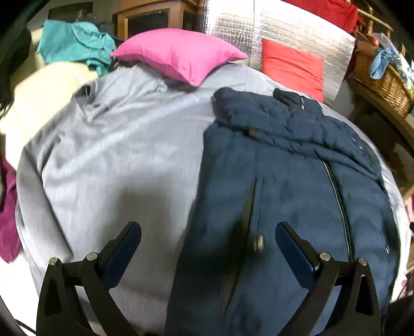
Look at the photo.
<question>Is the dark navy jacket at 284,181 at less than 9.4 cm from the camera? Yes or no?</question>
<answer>no</answer>
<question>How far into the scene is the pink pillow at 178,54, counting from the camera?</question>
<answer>Somewhere near 34.0 cm.</answer>
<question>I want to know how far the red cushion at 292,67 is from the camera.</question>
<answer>Close to 62.1 cm.</answer>
